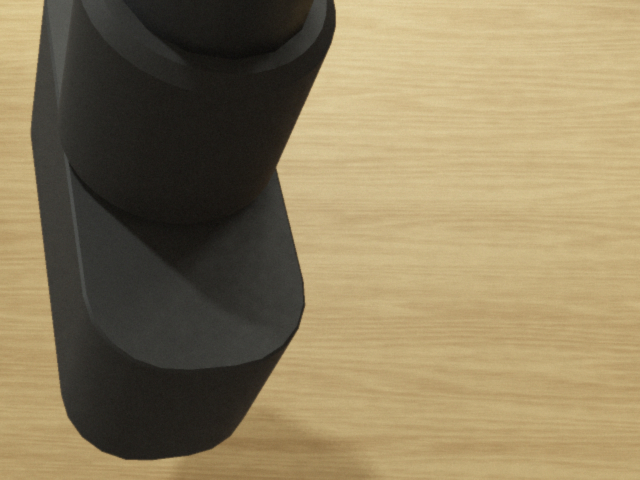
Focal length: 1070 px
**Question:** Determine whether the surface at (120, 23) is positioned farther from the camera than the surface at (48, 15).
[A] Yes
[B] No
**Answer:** B

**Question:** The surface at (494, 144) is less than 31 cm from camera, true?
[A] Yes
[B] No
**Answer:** B

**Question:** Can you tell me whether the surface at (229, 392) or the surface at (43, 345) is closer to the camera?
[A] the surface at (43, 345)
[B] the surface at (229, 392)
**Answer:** B

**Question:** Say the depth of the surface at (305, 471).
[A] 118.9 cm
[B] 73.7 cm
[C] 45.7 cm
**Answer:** C

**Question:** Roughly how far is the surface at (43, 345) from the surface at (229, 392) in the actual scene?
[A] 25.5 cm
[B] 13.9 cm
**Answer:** A

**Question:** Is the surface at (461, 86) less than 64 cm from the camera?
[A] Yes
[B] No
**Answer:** A

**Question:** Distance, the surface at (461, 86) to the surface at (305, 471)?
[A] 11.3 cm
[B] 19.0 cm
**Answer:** B

